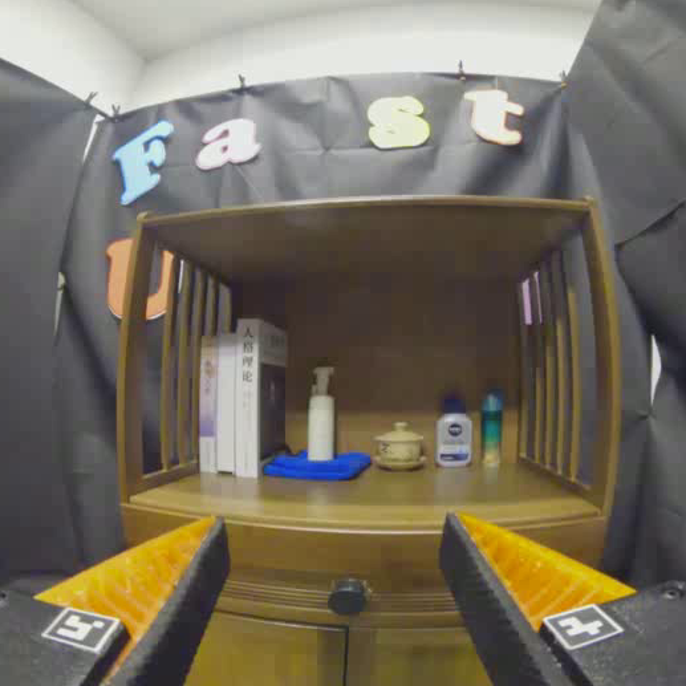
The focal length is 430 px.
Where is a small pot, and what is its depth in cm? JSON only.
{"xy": [396, 443], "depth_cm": 67.4}
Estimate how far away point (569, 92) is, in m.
1.099
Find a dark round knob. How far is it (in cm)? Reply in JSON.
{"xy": [348, 596], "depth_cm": 33.2}
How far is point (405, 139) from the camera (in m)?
1.259
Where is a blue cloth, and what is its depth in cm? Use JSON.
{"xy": [348, 463], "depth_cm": 64.3}
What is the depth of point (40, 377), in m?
1.038
